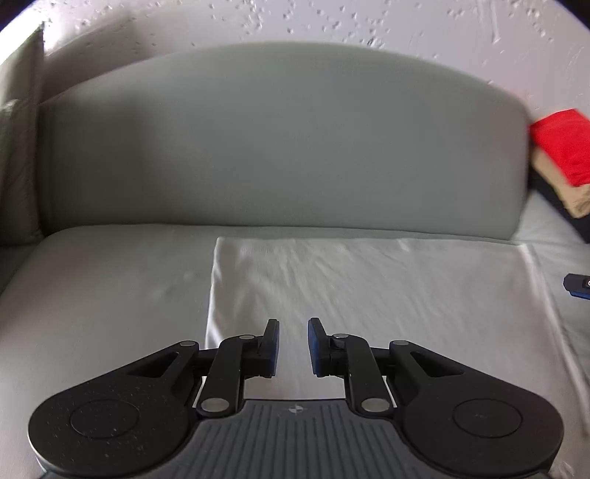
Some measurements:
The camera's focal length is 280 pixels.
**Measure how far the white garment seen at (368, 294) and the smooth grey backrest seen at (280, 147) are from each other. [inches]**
8.2 in.

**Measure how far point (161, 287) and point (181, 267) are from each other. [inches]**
1.3 in.

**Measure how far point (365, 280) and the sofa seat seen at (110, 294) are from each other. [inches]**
10.8 in.

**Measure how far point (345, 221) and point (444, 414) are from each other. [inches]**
12.4 in.

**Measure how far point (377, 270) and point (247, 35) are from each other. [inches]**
17.1 in.

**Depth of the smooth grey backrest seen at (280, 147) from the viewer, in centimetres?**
32.6 cm.

